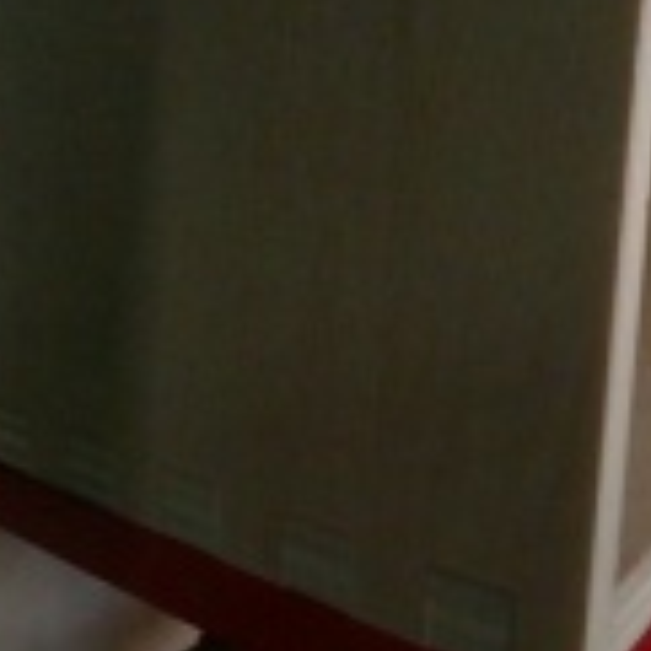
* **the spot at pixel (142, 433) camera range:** 81 mm.
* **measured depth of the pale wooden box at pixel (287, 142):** 69 mm.
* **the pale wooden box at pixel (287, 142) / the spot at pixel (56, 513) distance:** 40 mm.
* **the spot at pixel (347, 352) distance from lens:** 67 mm.
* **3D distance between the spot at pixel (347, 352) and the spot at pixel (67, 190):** 33 mm.
